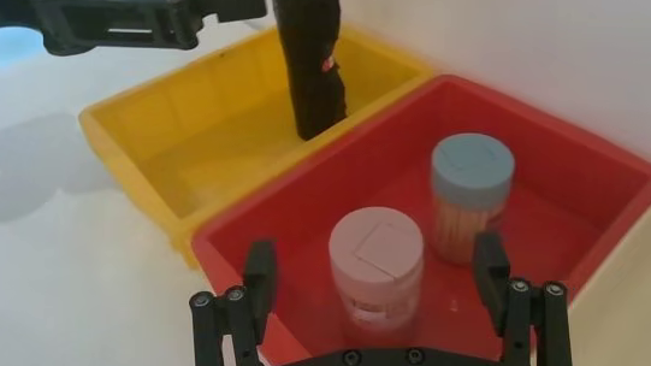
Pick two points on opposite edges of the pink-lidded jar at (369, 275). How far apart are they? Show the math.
Real size ≈ 4.5 cm
Edge pixels: (333, 275), (421, 275)
Size in the image = 421 − 333 = 88 px
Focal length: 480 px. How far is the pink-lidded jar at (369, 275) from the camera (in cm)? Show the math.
Distance = focal length × real size / size in the image = 480 × 4.5 / 88 = 24.5 cm
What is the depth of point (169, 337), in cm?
30.5
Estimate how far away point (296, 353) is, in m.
0.22
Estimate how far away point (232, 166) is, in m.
0.42
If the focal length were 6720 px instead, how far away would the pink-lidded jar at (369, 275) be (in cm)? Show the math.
Distance = focal length × real size / size in the image = 6720 × 4.5 / 88 = 343.6 cm
